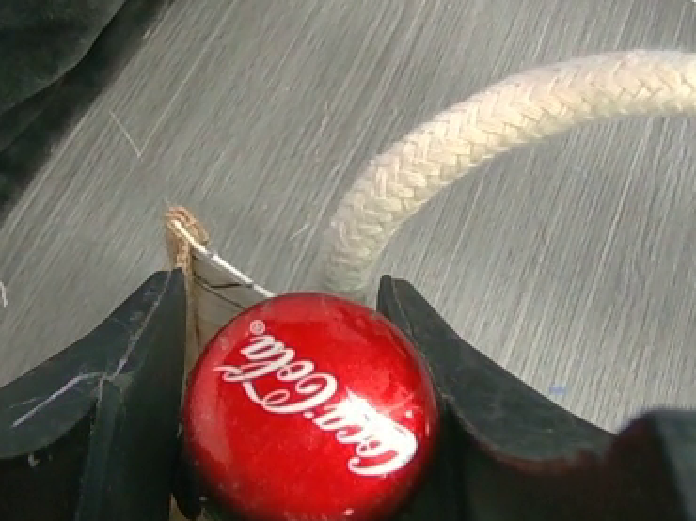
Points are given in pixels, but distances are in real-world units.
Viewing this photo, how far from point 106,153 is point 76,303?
0.073 metres

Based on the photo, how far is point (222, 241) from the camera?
0.336 metres

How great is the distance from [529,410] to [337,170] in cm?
28.0

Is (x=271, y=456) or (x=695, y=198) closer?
(x=271, y=456)

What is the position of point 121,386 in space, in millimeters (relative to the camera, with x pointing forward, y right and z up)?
(89, -28, -15)

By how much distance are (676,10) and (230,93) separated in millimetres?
264

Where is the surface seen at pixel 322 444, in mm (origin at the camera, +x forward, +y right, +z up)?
(81, -3, -20)

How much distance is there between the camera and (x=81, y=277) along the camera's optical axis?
319 millimetres

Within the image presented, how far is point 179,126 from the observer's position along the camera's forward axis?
0.349 metres

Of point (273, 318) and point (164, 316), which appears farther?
point (164, 316)

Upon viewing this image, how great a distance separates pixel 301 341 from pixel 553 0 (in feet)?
1.255

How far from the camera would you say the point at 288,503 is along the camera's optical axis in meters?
0.082

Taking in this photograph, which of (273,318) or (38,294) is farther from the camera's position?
(38,294)

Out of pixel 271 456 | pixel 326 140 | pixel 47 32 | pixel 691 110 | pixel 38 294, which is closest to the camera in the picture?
pixel 271 456

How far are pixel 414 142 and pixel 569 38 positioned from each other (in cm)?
33.2

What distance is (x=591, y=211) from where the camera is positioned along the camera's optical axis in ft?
1.241

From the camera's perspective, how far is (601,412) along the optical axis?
347 mm

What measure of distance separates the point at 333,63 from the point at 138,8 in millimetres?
102

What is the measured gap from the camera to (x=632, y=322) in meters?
0.364

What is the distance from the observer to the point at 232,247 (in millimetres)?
337

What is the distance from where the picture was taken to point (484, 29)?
401mm

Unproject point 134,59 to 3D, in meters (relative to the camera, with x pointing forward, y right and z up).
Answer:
(0.355, -0.107, 0.100)

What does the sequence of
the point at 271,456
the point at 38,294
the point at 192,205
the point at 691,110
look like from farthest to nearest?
the point at 192,205, the point at 38,294, the point at 691,110, the point at 271,456
